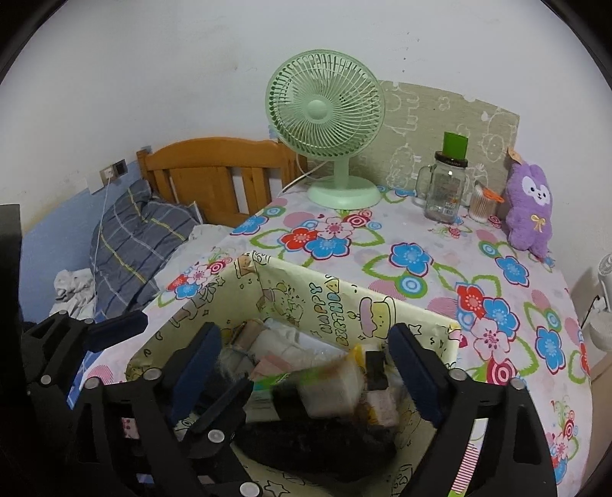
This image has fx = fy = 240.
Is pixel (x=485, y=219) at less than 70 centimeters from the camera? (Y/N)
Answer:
Y
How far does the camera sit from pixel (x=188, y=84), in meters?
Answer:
roughly 0.608 meters
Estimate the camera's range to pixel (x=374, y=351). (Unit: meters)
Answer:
roughly 0.169 meters
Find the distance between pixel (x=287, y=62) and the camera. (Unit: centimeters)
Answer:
roughly 29.6 centimeters
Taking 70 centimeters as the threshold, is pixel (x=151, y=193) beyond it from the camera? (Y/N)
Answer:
Y
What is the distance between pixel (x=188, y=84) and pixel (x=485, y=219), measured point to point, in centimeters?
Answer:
roughly 103.8 centimeters
